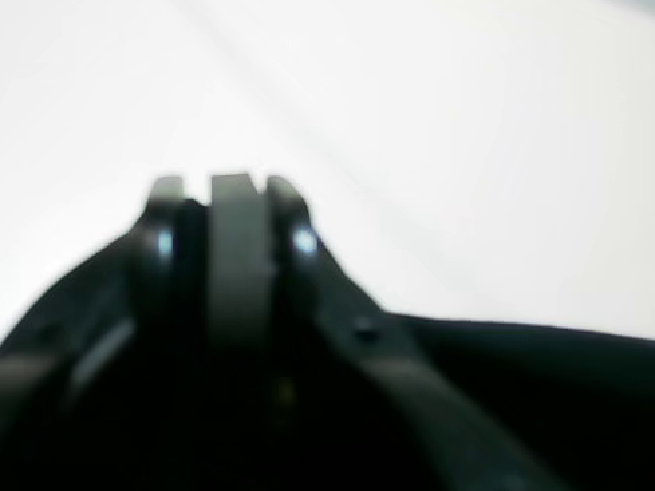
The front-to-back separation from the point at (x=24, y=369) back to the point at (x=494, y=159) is 12.1 inches.
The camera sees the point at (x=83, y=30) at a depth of 13.6 inches.
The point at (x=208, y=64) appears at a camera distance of 14.1 inches.
